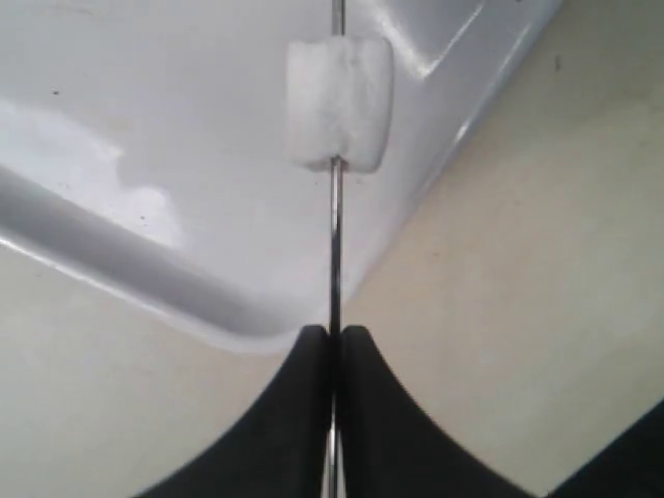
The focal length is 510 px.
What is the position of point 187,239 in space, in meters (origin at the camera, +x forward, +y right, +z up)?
(0.172, -0.048, -0.004)

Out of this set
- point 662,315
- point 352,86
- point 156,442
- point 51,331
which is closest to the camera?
point 352,86

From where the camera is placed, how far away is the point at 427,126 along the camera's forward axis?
0.559ft

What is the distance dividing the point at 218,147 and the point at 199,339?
2.79 inches

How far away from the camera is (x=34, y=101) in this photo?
148 mm

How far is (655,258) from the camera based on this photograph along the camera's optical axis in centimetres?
20.8

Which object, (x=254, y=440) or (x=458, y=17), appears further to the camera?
(x=458, y=17)

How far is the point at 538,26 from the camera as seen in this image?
0.16 meters

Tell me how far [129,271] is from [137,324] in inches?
0.86

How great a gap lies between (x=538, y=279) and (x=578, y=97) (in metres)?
0.07

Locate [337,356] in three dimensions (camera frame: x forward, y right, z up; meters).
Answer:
(0.100, 0.001, -0.026)

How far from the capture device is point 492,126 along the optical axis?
178 millimetres

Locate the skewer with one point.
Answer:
[336,239]

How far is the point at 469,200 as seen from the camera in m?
0.19

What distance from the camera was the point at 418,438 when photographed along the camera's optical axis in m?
0.07

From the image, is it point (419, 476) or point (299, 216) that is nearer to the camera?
point (419, 476)

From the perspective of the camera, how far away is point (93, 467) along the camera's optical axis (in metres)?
0.19

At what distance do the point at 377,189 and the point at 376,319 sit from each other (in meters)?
0.05
